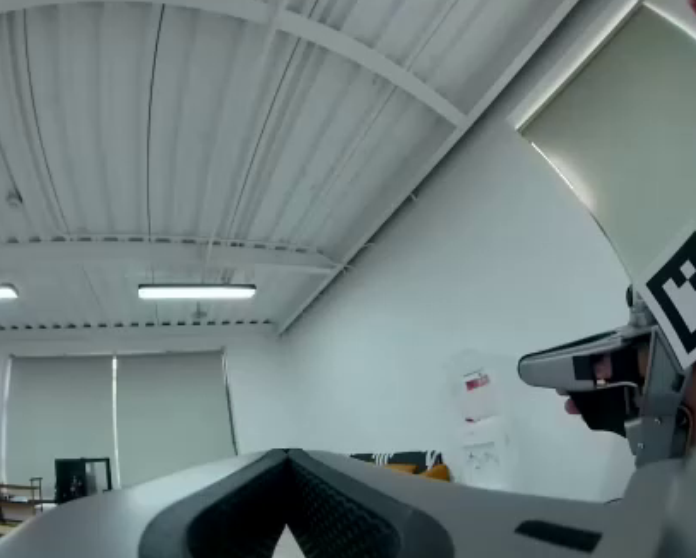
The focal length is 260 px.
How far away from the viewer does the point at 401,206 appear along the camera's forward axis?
2.575 m

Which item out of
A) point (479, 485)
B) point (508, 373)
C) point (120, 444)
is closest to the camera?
point (479, 485)

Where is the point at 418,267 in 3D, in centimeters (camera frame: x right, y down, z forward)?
(62.4, -10.4, 236.9)

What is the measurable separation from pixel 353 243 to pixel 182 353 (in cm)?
303.3

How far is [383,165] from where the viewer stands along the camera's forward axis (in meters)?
2.234

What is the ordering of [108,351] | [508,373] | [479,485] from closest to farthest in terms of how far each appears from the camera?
[479,485], [508,373], [108,351]

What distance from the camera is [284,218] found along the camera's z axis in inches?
93.09

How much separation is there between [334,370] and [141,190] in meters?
2.813

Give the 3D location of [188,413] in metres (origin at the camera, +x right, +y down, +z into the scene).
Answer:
(-2.238, 1.926, 2.935)

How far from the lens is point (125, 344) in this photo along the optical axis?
2754 mm

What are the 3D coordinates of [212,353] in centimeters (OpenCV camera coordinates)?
(-212.7, 116.7, 362.0)

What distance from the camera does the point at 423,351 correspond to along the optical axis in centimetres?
222.5

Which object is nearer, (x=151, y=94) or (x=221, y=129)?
(x=151, y=94)

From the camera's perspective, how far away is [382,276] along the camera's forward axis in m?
2.697

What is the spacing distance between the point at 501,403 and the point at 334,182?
2.085 metres

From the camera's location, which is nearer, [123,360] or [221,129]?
[221,129]

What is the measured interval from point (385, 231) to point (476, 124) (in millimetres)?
1264

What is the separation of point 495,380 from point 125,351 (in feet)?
14.212

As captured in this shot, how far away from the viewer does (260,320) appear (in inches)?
161.42

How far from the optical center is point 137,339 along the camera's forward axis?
288.5cm

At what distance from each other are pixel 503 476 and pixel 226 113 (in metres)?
2.771

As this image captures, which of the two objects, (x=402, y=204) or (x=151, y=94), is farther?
(x=402, y=204)

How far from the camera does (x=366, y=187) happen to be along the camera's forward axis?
2394mm
